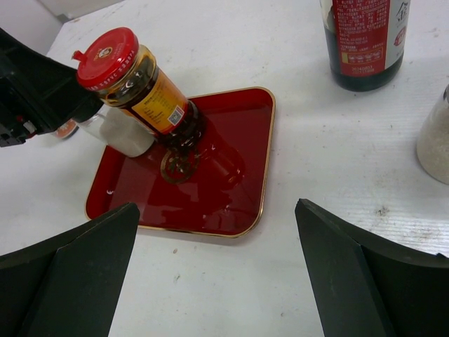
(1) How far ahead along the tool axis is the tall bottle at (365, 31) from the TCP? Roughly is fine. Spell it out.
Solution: one hundred thirty-five millimetres
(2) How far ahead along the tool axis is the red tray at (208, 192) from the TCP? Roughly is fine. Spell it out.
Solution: ninety-four millimetres
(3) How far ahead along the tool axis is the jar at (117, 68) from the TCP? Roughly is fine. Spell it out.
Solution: one hundred twenty-nine millimetres
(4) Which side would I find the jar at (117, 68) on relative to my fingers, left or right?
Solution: left
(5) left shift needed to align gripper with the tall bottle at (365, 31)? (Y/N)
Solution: N
